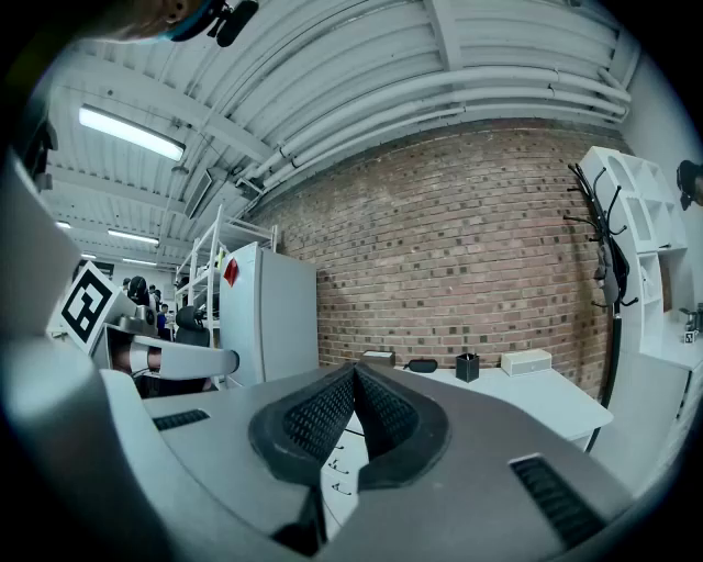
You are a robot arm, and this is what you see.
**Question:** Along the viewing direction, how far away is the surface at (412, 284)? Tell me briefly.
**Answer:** 1.02 m, roughly.

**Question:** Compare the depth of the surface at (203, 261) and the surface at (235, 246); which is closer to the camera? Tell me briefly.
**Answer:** Looks like the surface at (235, 246).

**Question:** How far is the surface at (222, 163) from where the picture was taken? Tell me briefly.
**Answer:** 1.48 m from the camera.

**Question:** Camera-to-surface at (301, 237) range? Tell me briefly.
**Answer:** I'd estimate 1.53 m.

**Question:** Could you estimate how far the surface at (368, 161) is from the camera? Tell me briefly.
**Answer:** Roughly 1.29 m.

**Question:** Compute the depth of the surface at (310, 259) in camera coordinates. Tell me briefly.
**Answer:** 1.45 m or so.

